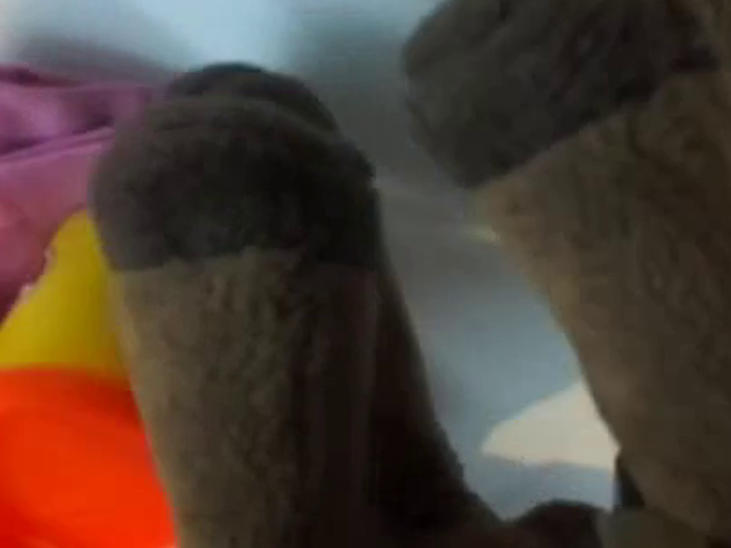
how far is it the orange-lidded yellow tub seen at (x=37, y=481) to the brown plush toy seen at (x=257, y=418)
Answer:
8.6cm
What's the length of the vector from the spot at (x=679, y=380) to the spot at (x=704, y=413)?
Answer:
0.4cm
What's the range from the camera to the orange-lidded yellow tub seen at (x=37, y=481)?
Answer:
20.9cm
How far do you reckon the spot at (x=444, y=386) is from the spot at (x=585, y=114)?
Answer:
16.6cm
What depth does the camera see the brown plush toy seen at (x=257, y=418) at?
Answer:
13.5cm
